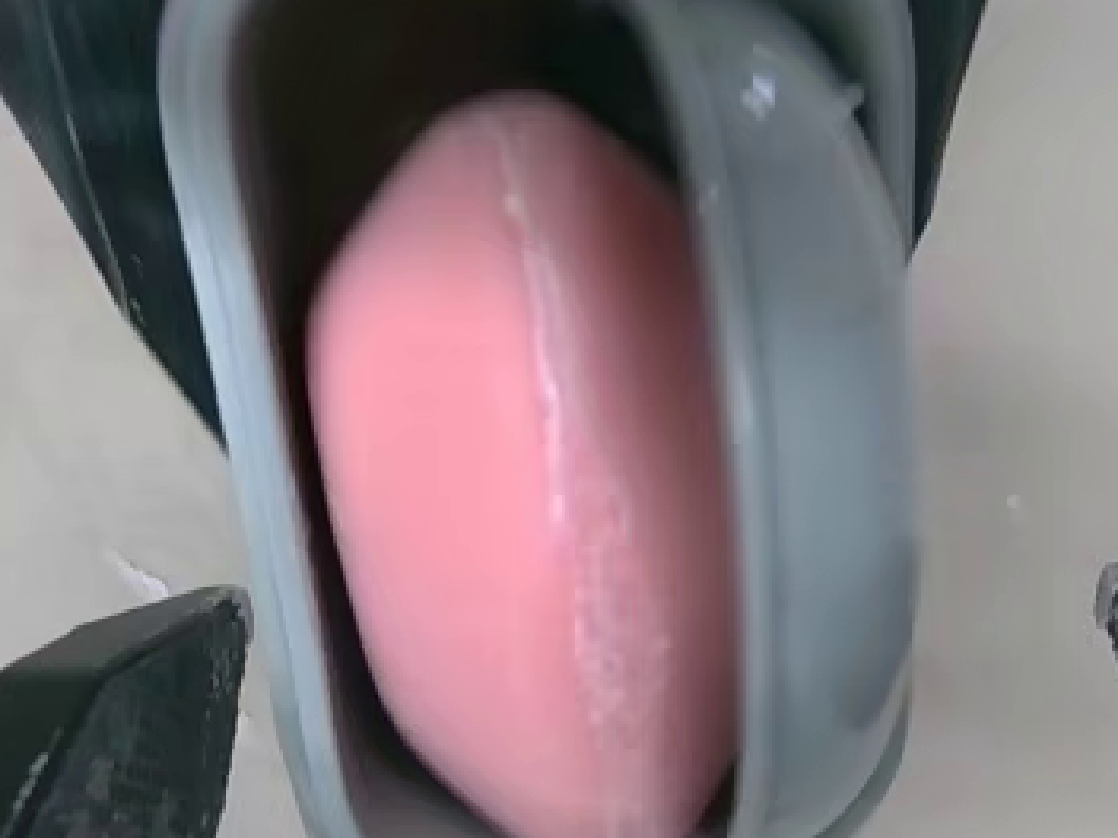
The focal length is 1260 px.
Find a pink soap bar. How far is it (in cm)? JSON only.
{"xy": [506, 338], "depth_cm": 6.9}
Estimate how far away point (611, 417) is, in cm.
7.0
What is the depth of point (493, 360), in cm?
7.0
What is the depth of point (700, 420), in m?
0.075
